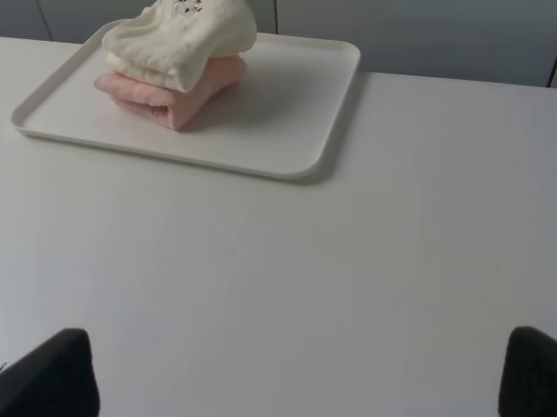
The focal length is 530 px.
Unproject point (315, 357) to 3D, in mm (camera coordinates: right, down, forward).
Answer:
(27, 111, 399)

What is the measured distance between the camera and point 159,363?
402mm

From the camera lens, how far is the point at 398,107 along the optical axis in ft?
1.972

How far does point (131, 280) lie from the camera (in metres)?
0.455

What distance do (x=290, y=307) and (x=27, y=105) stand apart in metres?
0.421

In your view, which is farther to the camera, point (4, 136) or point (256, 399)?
point (4, 136)

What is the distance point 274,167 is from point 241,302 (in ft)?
0.552

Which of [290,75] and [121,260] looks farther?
[290,75]

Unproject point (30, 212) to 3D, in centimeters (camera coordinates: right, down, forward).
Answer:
(-24.1, 0.2, 51.5)

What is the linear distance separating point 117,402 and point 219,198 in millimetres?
209

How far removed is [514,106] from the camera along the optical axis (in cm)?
59.1

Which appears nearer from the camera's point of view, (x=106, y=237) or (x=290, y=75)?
(x=106, y=237)

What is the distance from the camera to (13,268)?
47.0cm

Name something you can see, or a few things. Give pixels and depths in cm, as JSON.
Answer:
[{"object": "tray", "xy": [287, 112], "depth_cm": 61.1}, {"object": "pink towel", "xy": [173, 96], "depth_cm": 56.7}, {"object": "cream towel", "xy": [178, 39], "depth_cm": 55.8}]

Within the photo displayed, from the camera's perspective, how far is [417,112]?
593 mm

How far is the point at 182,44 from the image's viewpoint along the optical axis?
547 millimetres

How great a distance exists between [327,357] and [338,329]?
25 millimetres

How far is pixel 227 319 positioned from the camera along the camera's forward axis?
0.425m
